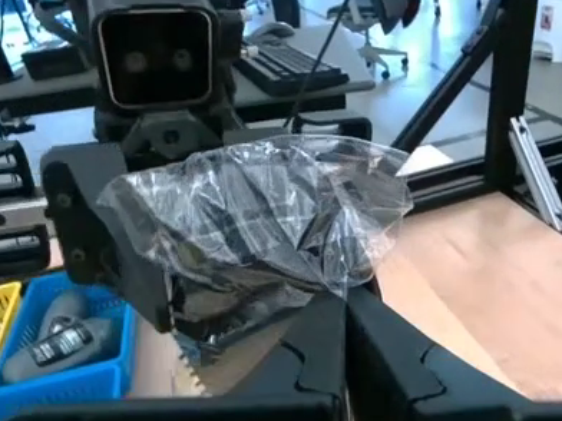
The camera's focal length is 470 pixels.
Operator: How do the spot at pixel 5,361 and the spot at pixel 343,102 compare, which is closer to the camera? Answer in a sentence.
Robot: Between the spot at pixel 5,361 and the spot at pixel 343,102, the one that comes first in depth is the spot at pixel 5,361.
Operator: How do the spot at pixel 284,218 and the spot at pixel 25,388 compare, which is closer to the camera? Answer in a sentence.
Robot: Between the spot at pixel 284,218 and the spot at pixel 25,388, the one that comes first in depth is the spot at pixel 284,218.
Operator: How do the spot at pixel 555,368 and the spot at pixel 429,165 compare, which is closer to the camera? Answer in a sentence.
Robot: Between the spot at pixel 555,368 and the spot at pixel 429,165, the one that comes first in depth is the spot at pixel 555,368.
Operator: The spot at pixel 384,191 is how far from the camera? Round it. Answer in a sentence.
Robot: The camera is separated from the spot at pixel 384,191 by 5 inches.
